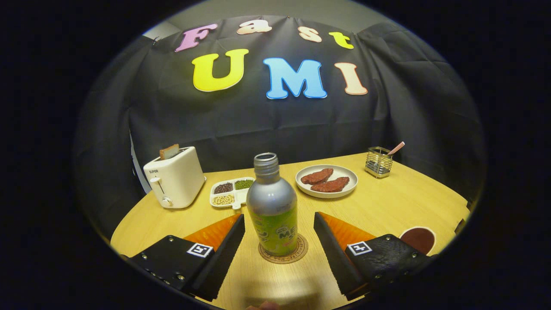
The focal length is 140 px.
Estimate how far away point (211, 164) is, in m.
0.63
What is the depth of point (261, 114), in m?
0.62
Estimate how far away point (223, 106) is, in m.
0.57
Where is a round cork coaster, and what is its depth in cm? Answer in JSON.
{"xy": [289, 258], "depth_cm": 17.4}
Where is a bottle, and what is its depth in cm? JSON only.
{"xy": [270, 195], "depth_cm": 12.7}
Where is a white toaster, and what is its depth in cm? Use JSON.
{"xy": [174, 175], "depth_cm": 27.4}
